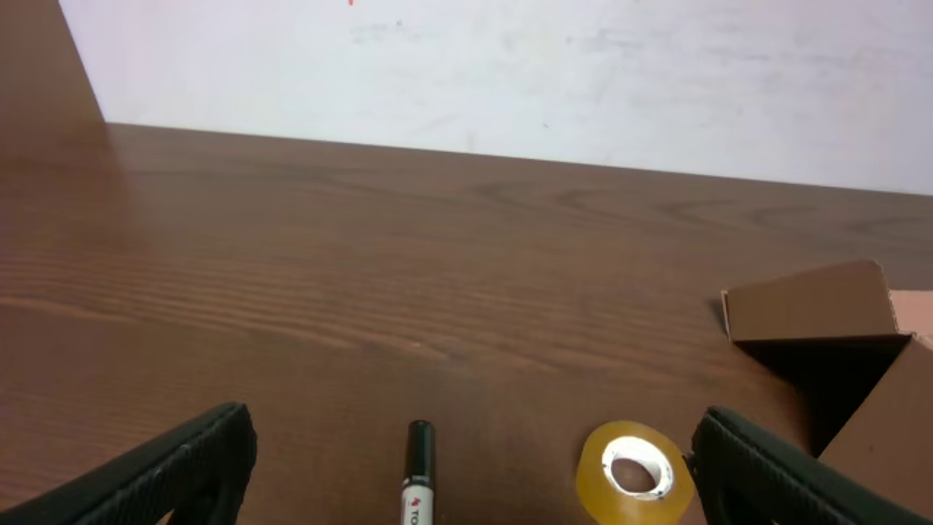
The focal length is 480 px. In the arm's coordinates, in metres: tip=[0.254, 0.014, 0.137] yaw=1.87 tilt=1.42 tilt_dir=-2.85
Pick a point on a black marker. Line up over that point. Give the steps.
Black marker: pixel (419, 454)
Where the gripper would land: below the image
Gap right in the image ≈ -0.017 m
Gap up in the image ≈ 0.086 m
Image right, in the arm's axes = (cos(yaw), sin(yaw)) = (cos(1.87), sin(1.87)) = (-0.295, 0.956)
Image up, in the arm's axes = (-sin(yaw), cos(yaw)) = (-0.956, -0.295)
Move = gap right * image right + gap up * image up = -0.017 * (-0.295, 0.956) + 0.086 * (-0.956, -0.295) = (-0.077, -0.042) m
Target = tip + move = (0.254, 0.014) + (-0.077, -0.042) = (0.177, -0.028) m
Length of the move = sqrt((-0.077)^2 + (-0.042)^2) = 0.088 m
Lined up before the move (within 0.02 m)? 0.088 >= 0.02, so no
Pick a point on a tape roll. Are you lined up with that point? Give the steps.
Tape roll: pixel (623, 439)
Where the gripper would land: below the image
Gap right in the image ≈ 0.090 m
Gap up in the image ≈ 0.095 m
Image right, in the arm's axes = (cos(yaw), sin(yaw)) = (cos(1.87), sin(1.87)) = (-0.295, 0.956)
Image up, in the arm's axes = (-sin(yaw), cos(yaw)) = (-0.956, -0.295)
Move = gap right * image right + gap up * image up = 0.090 * (-0.295, 0.956) + 0.095 * (-0.956, -0.295) = (-0.117, 0.058) m
Target = tip + move = (0.254, 0.014) + (-0.117, 0.058) = (0.137, 0.072) m
Length of the move = sqrt((-0.117)^2 + 0.058^2) = 0.131 m
Lined up (within 0.02 m)? 0.131 >= 0.02, so no
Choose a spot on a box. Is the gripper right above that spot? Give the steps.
Box: pixel (837, 330)
Where the gripper would land: below the image
Gap right in the image ≈ 0.200 m
Gap up in the image ≈ 0.126 m
Image right, in the arm's axes = (cos(yaw), sin(yaw)) = (cos(1.87), sin(1.87)) = (-0.295, 0.956)
Image up, in the arm's axes = (-sin(yaw), cos(yaw)) = (-0.956, -0.295)
Move = gap right * image right + gap up * image up = 0.200 * (-0.295, 0.956) + 0.126 * (-0.956, -0.295) = (-0.179, 0.154) m
Target = tip + move = (0.254, 0.014) + (-0.179, 0.154) = (0.075, 0.168) m
Length of the move = sqrt((-0.179)^2 + 0.154^2) = 0.236 m
Lined up (within 0.02 m)? 0.236 >= 0.02, so no
